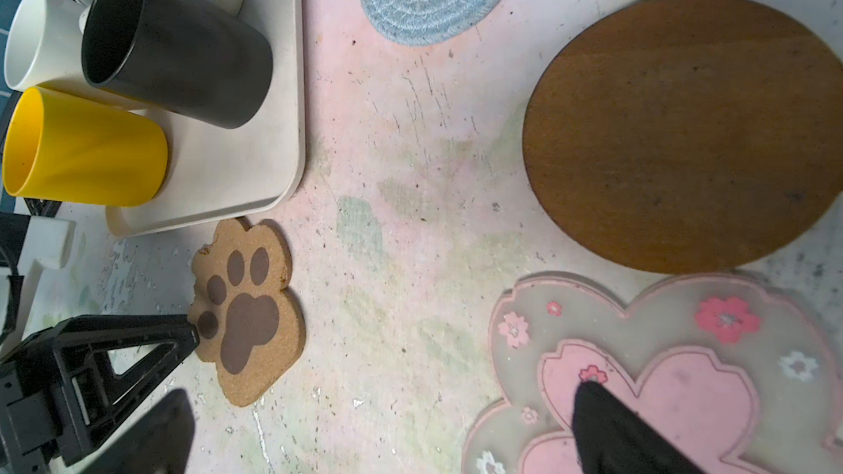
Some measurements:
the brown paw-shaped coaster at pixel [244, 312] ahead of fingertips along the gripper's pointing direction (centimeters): 15.7
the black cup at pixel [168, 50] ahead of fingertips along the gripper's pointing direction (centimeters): 18.4
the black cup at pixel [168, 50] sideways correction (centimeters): left 12.5
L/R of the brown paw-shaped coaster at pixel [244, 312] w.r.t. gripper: left
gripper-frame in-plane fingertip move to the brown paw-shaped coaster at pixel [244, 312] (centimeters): left 9.7; down 12.4
